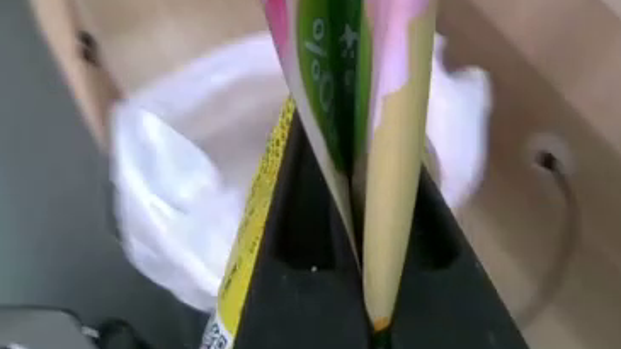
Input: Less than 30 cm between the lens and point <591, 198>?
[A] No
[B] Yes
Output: A
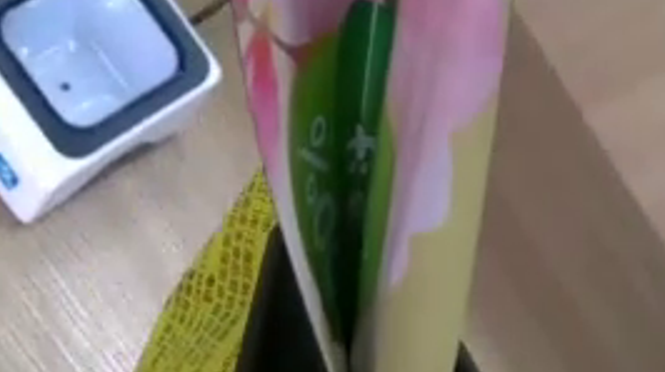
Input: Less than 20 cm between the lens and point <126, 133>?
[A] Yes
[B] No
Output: B
